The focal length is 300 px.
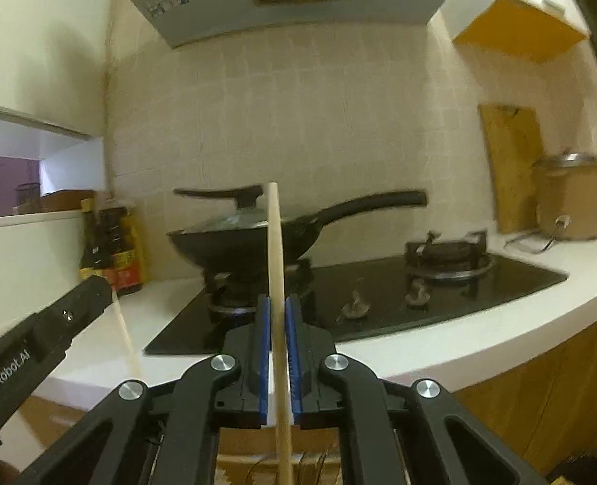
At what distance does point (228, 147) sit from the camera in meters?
0.825

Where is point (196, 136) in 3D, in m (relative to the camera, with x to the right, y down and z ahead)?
(-0.306, -0.321, 0.817)

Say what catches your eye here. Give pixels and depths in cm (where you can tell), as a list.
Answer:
- pale wooden chopstick (276, 258): 13.8 cm
- black hob (376, 301)

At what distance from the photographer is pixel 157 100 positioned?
31.26 inches

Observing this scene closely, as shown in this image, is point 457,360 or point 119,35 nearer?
point 457,360

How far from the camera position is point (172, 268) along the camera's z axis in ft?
2.846

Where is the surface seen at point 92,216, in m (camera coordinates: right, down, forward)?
(-0.528, -0.065, 0.622)

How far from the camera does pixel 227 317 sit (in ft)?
1.621

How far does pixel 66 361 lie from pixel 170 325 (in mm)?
201

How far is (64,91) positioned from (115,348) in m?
0.733

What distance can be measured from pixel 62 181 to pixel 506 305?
1.280 meters

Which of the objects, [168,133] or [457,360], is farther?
[168,133]

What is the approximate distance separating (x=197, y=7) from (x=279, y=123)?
1.455 ft

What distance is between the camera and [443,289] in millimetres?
476

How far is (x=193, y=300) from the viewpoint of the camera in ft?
1.959

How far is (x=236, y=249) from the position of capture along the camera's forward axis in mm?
468

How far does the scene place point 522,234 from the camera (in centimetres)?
78.0
